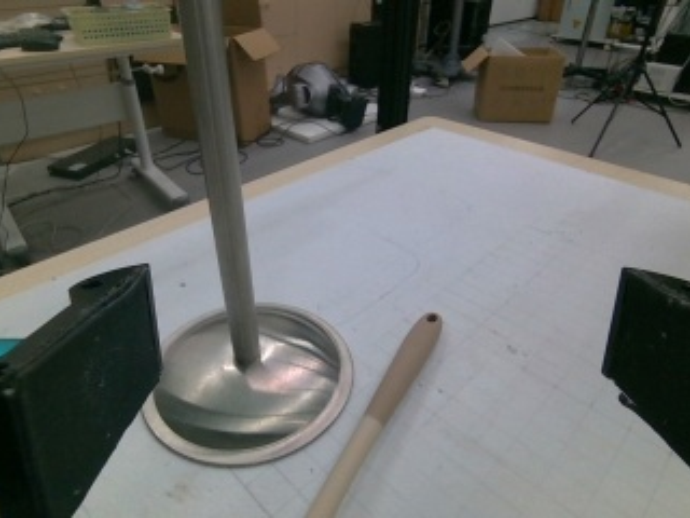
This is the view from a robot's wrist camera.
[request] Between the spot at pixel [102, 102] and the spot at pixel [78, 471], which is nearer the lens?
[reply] The nearer one is the spot at pixel [78, 471].
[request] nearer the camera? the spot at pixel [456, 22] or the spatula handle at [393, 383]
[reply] Going with the spatula handle at [393, 383].
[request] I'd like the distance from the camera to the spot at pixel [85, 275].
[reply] That's 1.4 feet.
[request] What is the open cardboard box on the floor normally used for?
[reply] A cardboard box is normally used for storing or transporting goods.
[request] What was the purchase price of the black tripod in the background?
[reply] Cannot be determined from the photo.
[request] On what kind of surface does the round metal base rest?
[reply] It rests on a white tabletop marked with faint grid lines and bordered by a light wood-coloured edge.
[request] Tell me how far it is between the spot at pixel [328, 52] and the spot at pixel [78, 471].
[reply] 11.6 feet
